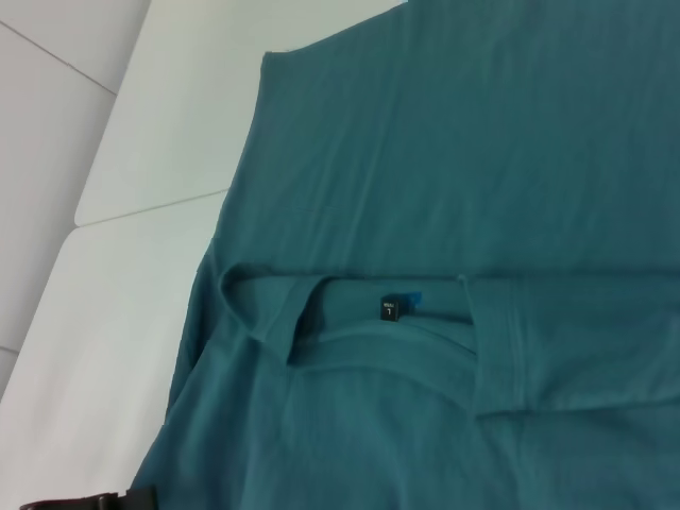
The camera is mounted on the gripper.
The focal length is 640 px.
Weighing point <622, 58> against point <274, 226> for camera distance, the nearer is point <622, 58>.
Point <294, 270> sits 504 mm from the camera.
The z-distance from the camera to point <529, 171> is 388 mm.
The straight-line distance between point <366, 207> and point <294, 270> is 77 mm.
Measured from the camera, the closer of point <80, 46> and point <325, 268> is point <325, 268>.
